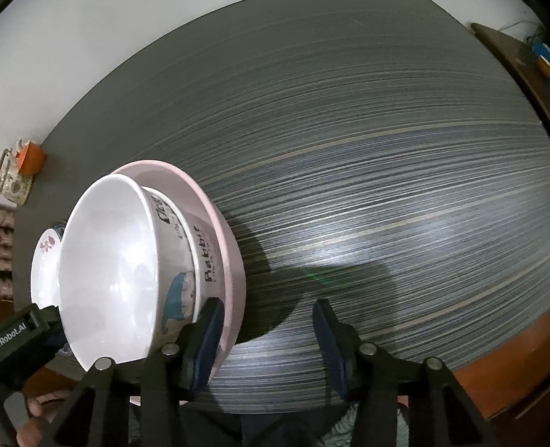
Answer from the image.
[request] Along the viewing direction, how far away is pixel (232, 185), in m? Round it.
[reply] 0.17 meters
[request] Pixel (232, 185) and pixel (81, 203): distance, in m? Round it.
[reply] 0.10 meters
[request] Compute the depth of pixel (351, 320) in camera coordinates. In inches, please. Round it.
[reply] 5 inches
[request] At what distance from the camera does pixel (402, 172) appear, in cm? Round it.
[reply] 14 centimeters
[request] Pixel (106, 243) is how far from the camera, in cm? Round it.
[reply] 12 centimeters
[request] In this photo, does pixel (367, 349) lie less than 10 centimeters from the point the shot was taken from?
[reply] yes
